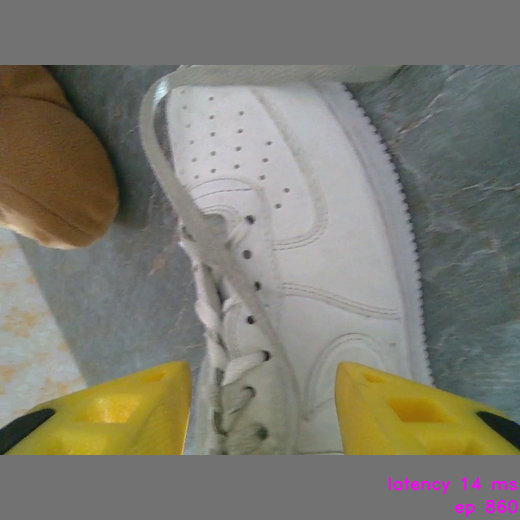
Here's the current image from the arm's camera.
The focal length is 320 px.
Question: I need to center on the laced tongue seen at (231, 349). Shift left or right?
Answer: Left.

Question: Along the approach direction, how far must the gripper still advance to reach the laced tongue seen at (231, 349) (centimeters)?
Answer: 2.6 cm.

